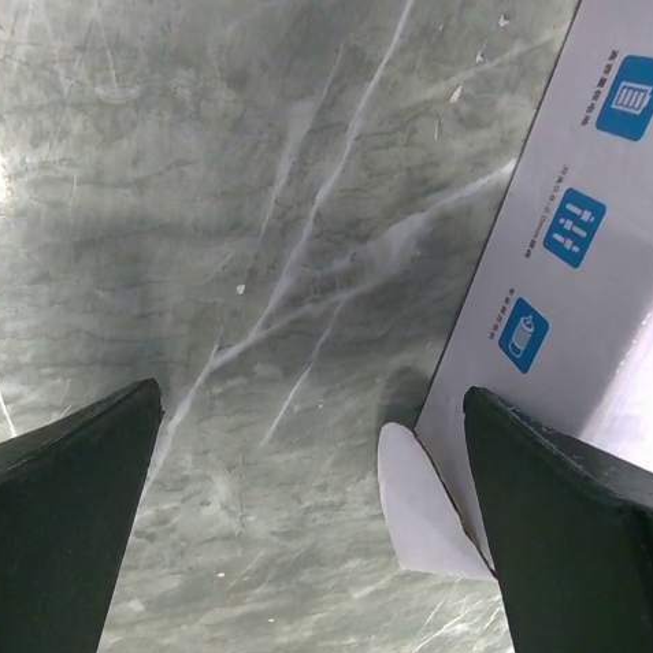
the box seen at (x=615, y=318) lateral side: right
